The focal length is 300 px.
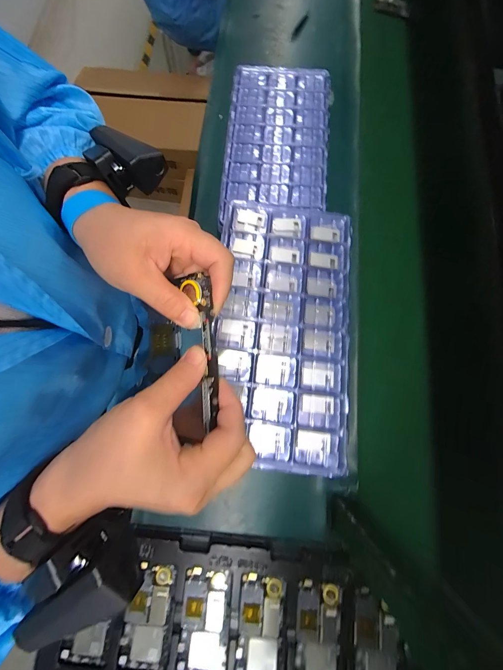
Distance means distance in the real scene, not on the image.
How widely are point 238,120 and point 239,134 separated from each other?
0.033 meters

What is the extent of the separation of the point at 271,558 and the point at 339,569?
10.2 centimetres

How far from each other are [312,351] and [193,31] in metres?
1.273

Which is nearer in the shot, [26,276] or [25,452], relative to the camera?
[26,276]

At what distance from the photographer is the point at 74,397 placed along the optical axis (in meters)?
0.254

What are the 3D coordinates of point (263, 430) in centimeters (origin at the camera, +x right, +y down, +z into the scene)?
(1.6, 12.4, 43.2)

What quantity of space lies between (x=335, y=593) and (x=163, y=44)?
2.305 meters

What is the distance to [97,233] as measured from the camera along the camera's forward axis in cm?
19.0

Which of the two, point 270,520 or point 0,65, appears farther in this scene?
point 270,520

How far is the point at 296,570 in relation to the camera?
1.669ft

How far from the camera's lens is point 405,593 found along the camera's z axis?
314mm

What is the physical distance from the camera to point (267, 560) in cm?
50.5

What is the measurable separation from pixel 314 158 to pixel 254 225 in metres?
0.249

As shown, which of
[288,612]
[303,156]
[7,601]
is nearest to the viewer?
[7,601]

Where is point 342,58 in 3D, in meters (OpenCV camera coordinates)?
(0.227, -0.694, 0.647)

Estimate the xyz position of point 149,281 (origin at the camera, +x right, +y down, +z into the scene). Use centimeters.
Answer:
(-6.8, -3.9, 19.2)

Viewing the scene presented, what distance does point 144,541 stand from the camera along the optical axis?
503 mm

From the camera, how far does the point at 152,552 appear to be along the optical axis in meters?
0.506

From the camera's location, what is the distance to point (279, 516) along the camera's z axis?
54.5 centimetres

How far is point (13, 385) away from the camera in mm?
180

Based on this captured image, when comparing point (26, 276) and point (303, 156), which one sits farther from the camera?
point (303, 156)

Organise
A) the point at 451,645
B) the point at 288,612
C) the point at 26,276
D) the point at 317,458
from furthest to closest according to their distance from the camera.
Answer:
the point at 288,612, the point at 317,458, the point at 451,645, the point at 26,276

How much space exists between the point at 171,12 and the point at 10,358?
53.87 inches
